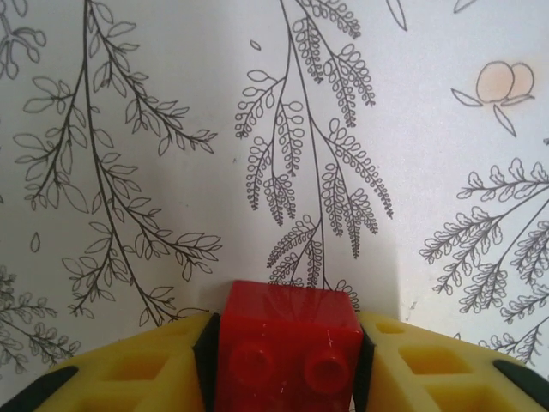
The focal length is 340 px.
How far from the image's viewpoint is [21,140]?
0.275ft

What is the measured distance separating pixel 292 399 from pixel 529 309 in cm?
6.9

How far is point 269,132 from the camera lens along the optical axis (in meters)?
0.082

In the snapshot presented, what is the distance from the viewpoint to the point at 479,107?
0.080 m

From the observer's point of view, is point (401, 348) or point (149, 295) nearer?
point (401, 348)

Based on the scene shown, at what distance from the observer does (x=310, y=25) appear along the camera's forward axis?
0.077 metres

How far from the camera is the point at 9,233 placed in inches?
3.52

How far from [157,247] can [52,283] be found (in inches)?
1.28

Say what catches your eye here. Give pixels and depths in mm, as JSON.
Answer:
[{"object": "red lego", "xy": [289, 339], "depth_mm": 74}]

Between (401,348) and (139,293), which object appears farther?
(139,293)

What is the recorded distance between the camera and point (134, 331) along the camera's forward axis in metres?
0.095

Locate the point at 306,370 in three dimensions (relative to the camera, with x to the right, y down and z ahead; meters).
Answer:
(0.006, 0.036, 0.073)

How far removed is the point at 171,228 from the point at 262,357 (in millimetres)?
40

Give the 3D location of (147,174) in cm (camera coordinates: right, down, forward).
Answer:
(-3.3, -0.8, 8.5)

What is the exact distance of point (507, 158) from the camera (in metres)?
0.082

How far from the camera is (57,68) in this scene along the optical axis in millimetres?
80

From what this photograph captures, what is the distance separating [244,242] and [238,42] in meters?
0.049
